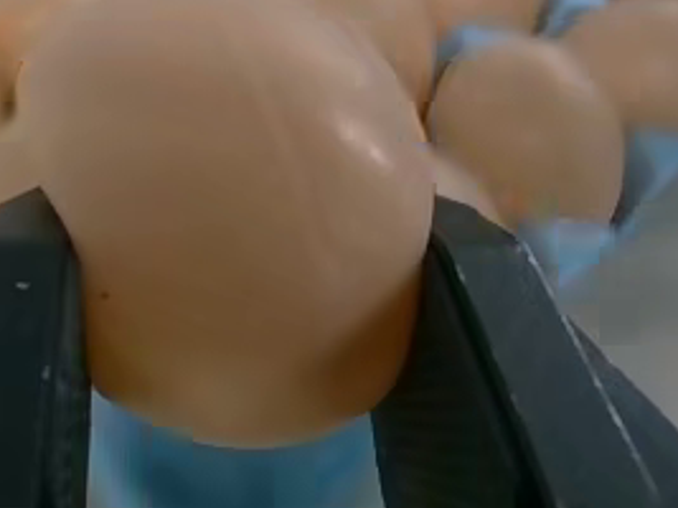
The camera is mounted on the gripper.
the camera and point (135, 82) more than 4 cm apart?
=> yes
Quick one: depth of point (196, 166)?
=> Its depth is about 7.6 cm.
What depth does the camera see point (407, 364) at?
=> 8.5 cm from the camera.
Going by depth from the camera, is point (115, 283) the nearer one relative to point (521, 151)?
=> yes
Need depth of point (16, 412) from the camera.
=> Point (16, 412) sits about 6.2 cm away.
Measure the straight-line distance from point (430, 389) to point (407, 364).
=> It comes to 0.6 cm.
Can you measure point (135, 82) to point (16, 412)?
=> Somewhere around 2.8 cm.
